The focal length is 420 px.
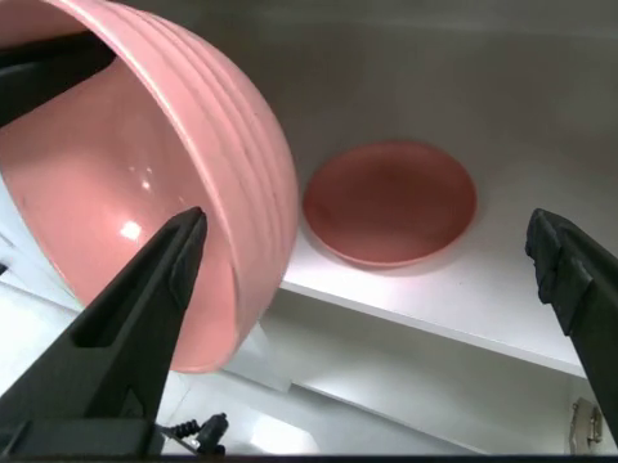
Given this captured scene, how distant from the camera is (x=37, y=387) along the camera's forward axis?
6.9 cm

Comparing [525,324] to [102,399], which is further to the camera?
[525,324]

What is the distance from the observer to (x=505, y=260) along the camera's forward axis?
1.058ft

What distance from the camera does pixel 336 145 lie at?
1.456ft

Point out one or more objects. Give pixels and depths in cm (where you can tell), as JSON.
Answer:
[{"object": "pink plate", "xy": [386, 205], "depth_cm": 37.7}, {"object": "shelf", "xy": [549, 322]}]

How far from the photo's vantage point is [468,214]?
342 millimetres

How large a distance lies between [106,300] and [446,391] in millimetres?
523

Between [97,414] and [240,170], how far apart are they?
0.080 m

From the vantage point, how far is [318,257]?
0.363 meters

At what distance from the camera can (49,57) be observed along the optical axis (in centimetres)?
15.8

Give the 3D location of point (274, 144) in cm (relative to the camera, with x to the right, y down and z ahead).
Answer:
(-1.2, -3.1, 15.3)

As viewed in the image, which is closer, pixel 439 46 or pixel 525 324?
pixel 525 324

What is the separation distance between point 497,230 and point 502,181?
58mm

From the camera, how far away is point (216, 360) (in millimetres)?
163

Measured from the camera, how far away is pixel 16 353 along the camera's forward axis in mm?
865

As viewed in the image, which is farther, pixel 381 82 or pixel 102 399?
pixel 381 82

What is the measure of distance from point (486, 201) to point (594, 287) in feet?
0.966

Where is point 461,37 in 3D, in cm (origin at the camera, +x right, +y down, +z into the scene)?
(19.7, -25.0, 52.2)
